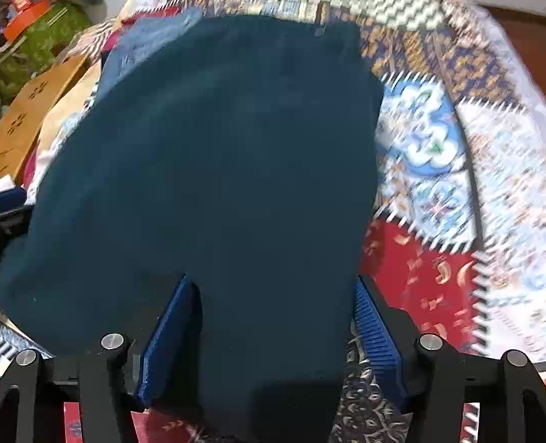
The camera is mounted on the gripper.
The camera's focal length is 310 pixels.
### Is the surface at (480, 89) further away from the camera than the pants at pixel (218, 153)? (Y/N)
Y

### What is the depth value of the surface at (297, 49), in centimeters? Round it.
21

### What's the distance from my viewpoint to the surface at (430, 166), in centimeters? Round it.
25

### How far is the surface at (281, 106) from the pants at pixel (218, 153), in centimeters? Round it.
5

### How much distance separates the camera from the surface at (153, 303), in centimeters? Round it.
9

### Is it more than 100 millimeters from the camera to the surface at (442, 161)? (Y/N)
Y

